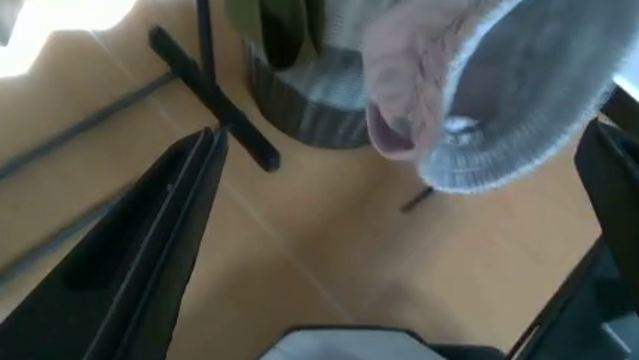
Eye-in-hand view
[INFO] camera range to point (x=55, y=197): 0.858 meters
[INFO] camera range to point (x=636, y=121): 1.108 meters
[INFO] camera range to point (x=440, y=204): 0.968 meters
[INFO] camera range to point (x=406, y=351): 0.602 meters
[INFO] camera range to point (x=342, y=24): 0.637 meters
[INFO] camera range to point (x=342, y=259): 0.890 meters
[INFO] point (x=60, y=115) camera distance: 0.916 meters
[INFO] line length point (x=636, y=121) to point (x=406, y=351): 0.911 meters
